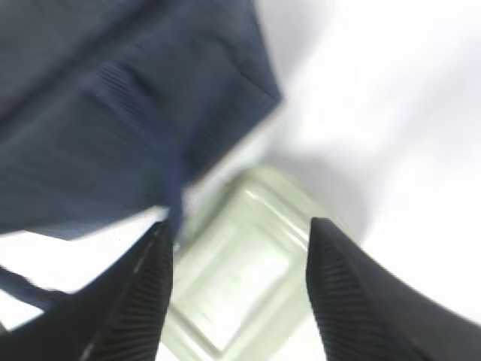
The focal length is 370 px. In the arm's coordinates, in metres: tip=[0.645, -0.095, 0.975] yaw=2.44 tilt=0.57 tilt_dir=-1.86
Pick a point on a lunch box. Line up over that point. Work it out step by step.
Lunch box: pixel (240, 277)
Going straight down, the gripper lands at: (284, 221)
Gap right in the picture ≈ -0.030 m
Gap up in the picture ≈ -0.037 m
Picture right, in the arm's axes = (cos(yaw), sin(yaw)) = (cos(2.44), sin(2.44)) = (-0.764, 0.645)
Picture up, in the arm's axes = (-sin(yaw), cos(yaw)) = (-0.645, -0.764)
Move = gap right × picture right + gap up × picture up = -0.030 × (-0.764, 0.645) + (-0.037) × (-0.645, -0.764) = (0.047, 0.009) m
Goal = tip + move = (0.645, -0.095) + (0.047, 0.009) = (0.692, -0.086) m
Distance to move = √(0.047² + 0.009²) = 0.048 m
Lined up to begin with (within 0.02 m)? 0.048 ≥ 0.02, so no
